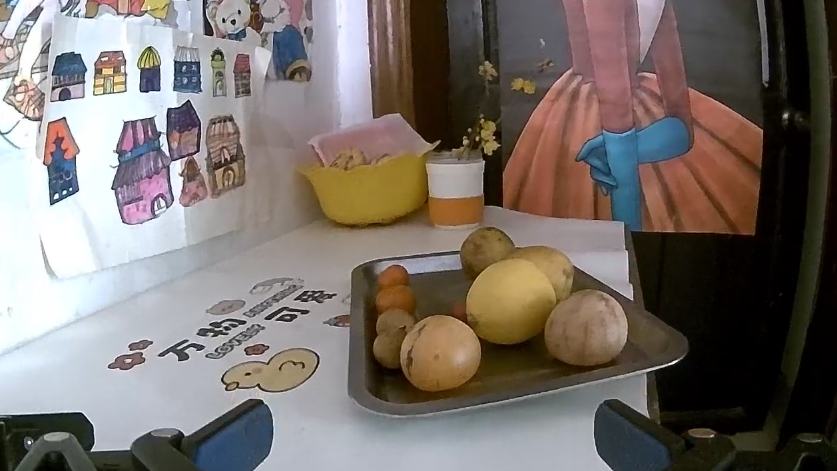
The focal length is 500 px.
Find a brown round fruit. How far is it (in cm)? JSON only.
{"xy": [440, 353], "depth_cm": 27.3}
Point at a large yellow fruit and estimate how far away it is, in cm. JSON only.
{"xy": [510, 302], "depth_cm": 31.6}
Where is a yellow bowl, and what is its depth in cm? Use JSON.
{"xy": [369, 188], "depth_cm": 68.0}
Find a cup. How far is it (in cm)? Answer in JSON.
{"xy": [455, 188], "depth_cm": 67.5}
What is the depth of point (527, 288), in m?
0.319
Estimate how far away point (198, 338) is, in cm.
37.0
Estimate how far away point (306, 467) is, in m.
0.222
